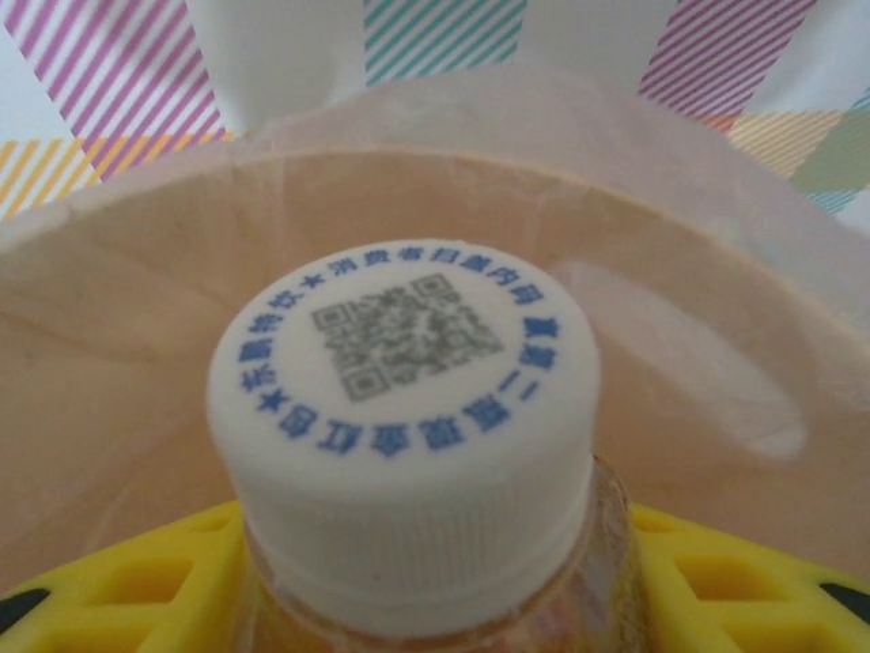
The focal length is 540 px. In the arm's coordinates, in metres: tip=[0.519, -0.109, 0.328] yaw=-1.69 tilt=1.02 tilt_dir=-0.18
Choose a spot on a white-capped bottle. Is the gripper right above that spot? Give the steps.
White-capped bottle: pixel (408, 449)
Going straight down, the gripper lands at: (431, 530)
Gap right in the picture ≈ -0.006 m
Gap up in the picture ≈ -0.002 m
Picture right, in the arm's axes = (cos(yaw), sin(yaw)) = (cos(-1.69), sin(-1.69)) = (-0.119, -0.993)
Picture up, in the arm's axes = (-sin(yaw), cos(yaw)) = (0.993, -0.119)
Move = gap right · picture right + gap up · picture up = -0.006 · (-0.119, -0.993) + (-0.002) · (0.993, -0.119) = (-0.001, 0.006) m
Target = tip + move = (0.519, -0.109) + (-0.001, 0.006) = (0.518, -0.103) m
Length of the move = √((-0.001)² + 0.006²) = 0.006 m
Lined up (within 0.02 m)? 0.006 < 0.02, so yes
